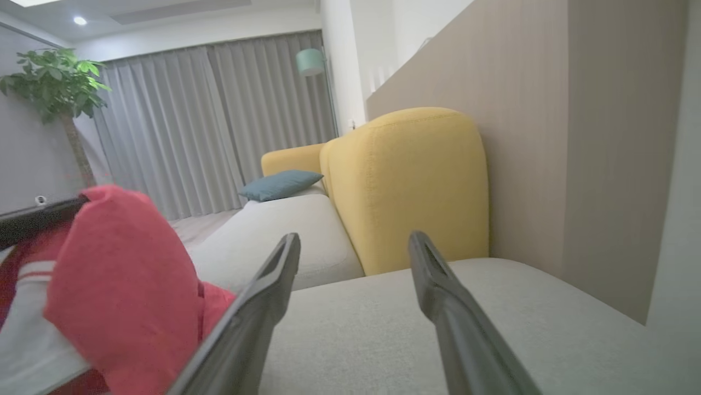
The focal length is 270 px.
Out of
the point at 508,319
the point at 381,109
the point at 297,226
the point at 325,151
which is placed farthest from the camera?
the point at 325,151

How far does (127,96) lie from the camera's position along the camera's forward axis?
3249 millimetres

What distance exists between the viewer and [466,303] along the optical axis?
73 mm

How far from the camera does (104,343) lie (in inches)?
6.75

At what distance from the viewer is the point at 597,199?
1.525 feet

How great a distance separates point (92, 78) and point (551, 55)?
395.9 cm

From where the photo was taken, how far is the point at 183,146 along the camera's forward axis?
3.458 m

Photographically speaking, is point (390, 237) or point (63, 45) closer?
point (390, 237)

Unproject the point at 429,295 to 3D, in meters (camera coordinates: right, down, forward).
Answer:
(0.024, 0.023, 0.082)

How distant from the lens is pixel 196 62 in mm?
3265

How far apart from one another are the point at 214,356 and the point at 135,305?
17.8cm

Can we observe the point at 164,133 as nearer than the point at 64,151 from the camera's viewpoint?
No

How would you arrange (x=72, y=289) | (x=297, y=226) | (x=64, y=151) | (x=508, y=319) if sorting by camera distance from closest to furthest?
(x=72, y=289) → (x=508, y=319) → (x=297, y=226) → (x=64, y=151)

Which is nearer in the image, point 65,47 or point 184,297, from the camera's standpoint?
point 184,297

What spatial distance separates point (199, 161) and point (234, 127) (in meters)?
0.643

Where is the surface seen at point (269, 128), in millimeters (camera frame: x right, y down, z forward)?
(-1080, -1214, 3570)

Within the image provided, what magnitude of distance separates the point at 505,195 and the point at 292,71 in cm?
357.5

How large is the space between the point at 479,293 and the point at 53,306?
45.3 centimetres

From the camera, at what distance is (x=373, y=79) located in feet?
5.675

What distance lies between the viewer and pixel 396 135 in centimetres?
57.0

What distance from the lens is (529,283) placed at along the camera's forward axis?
1.363 ft

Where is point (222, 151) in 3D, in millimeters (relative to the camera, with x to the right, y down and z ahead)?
(-1688, -900, 3528)

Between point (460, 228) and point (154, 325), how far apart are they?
0.589 m
